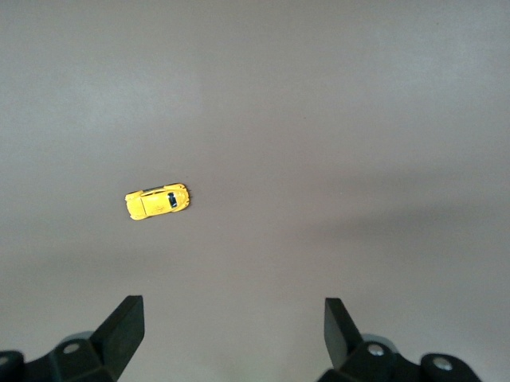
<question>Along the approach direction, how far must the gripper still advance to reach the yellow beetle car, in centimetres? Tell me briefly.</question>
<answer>Something like 34.3 cm.</answer>
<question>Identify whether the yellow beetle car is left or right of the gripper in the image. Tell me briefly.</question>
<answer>Left, that's it.</answer>
